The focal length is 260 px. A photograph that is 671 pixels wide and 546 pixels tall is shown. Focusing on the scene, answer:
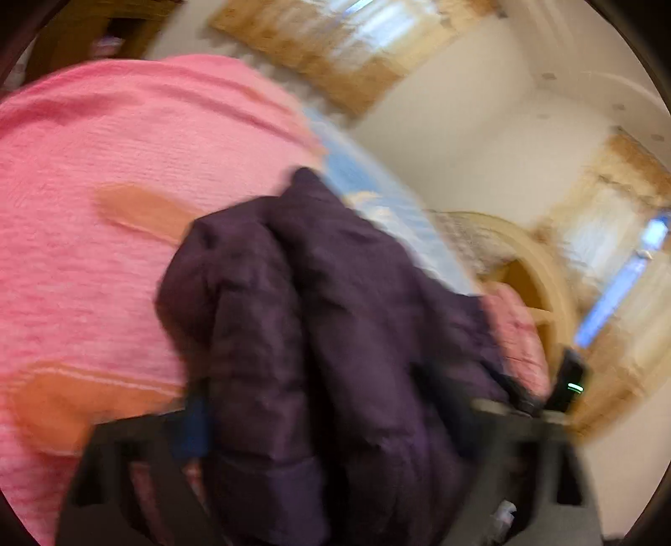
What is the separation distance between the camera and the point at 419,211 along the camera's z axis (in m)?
1.04

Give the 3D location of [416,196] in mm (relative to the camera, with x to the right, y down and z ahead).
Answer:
(831, -839, 2188)

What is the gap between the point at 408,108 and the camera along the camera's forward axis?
1.65 m

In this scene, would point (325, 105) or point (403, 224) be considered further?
point (325, 105)

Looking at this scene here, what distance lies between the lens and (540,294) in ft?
3.63

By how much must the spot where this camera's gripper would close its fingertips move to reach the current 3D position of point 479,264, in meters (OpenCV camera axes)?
(0.911, -0.167, 1.215)

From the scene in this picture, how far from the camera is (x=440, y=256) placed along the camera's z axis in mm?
688

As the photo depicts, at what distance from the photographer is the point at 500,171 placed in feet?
5.11

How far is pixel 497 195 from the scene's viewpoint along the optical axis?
1.54 m

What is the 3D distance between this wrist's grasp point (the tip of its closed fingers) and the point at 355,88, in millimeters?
1998

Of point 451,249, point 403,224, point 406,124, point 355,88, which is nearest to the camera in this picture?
point 403,224

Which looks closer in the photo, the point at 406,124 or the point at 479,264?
the point at 479,264

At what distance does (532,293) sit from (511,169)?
3.452 ft

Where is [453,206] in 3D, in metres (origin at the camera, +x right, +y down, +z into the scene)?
(1.026, -0.645, 1.832)

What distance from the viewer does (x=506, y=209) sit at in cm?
144.5

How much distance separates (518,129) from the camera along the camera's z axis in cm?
145.8

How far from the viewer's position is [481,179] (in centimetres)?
168.2

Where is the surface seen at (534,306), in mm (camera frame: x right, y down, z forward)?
(1188, 116, 1112)

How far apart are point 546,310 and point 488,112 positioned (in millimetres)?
1874

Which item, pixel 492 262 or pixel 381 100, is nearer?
pixel 492 262

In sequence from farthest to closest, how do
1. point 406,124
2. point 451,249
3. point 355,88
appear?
point 406,124
point 355,88
point 451,249

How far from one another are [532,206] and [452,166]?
898mm

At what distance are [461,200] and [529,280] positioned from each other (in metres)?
0.90

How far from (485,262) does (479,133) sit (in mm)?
1477

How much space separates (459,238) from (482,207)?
0.49 meters
